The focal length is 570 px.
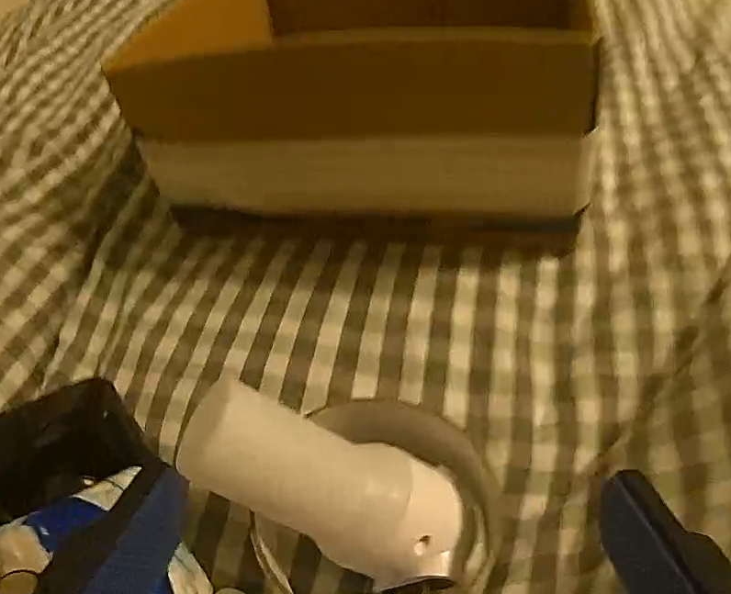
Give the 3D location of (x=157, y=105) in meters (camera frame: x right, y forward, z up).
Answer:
(-0.089, 0.221, 0.082)

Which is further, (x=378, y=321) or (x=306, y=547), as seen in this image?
(x=378, y=321)

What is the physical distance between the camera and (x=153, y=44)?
252mm

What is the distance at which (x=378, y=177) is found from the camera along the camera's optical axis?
0.237 m

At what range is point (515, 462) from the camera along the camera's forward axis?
198 millimetres

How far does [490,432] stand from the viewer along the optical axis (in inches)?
8.09

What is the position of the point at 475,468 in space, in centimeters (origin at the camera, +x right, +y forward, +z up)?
(3.6, 18.0, -5.7)

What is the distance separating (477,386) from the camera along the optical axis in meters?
0.217

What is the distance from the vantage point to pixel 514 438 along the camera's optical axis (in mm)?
204

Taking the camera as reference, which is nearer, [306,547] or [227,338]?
[306,547]

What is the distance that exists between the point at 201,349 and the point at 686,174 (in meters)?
0.256

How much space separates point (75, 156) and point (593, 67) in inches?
12.46

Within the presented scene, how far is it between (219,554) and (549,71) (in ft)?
0.696

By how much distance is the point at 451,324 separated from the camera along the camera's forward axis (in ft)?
0.769

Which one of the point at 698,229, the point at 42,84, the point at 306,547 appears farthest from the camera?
the point at 42,84

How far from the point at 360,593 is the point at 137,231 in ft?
0.741

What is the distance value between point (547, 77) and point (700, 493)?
151 mm

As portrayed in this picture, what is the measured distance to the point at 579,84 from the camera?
185 mm

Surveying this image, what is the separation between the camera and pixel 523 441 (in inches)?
8.01

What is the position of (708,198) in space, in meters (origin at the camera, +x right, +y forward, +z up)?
(0.171, 0.243, 0.051)

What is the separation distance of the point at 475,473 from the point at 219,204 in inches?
6.71

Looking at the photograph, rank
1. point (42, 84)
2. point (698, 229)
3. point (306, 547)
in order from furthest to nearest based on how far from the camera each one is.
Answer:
point (42, 84) > point (698, 229) > point (306, 547)

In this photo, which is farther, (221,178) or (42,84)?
(42,84)
